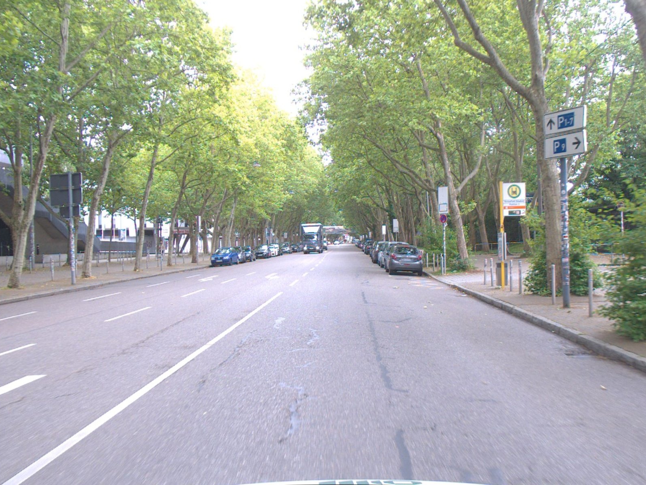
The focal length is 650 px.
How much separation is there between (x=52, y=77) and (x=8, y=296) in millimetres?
7444

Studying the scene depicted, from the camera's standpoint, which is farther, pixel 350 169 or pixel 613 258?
pixel 350 169

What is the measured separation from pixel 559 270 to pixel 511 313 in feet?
7.77

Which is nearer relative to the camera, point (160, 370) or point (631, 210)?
point (160, 370)

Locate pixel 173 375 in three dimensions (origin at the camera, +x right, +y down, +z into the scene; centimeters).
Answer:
(-180, 153, 794)

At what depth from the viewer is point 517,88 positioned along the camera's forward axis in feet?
57.1

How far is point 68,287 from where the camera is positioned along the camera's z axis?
91.0 feet

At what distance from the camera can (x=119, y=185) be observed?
48860 mm

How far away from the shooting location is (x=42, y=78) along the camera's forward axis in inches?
891

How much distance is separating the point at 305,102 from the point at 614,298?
25.9m

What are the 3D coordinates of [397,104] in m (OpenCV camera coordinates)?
(3.81, -6.75, 33.38)

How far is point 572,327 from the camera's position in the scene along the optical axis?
11665mm

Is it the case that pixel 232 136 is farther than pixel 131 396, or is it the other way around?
pixel 232 136

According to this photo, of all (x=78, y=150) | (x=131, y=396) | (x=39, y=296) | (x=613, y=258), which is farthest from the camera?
(x=78, y=150)

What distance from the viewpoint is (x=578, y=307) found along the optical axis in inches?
562

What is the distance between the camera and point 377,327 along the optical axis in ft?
39.4

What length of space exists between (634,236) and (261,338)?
634 cm

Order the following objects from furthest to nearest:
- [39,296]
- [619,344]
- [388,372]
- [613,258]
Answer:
1. [39,296]
2. [613,258]
3. [619,344]
4. [388,372]

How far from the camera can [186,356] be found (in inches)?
363

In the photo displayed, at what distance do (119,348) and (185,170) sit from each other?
3774 cm

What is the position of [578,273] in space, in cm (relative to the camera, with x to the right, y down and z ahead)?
(670, 78, 1697)

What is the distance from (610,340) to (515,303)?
5.74m

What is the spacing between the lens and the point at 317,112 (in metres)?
32.4
